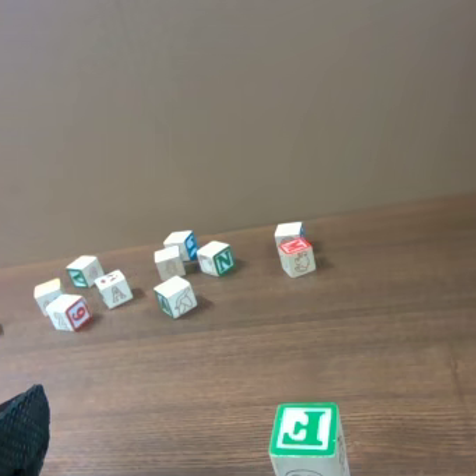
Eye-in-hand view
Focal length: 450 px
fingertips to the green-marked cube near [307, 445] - 116 millimeters
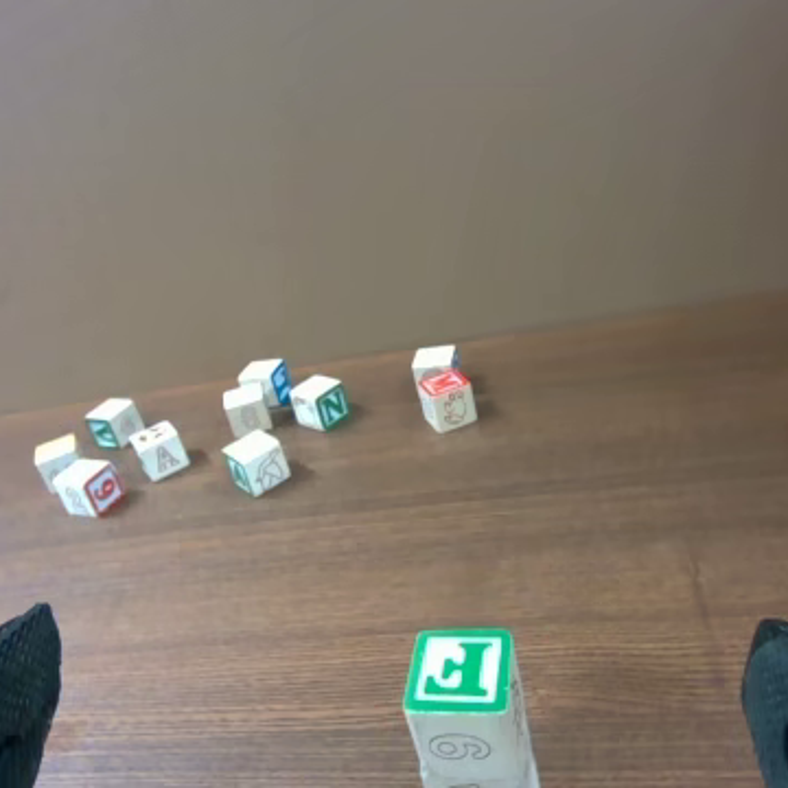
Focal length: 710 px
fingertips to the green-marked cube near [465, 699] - 115 millimeters
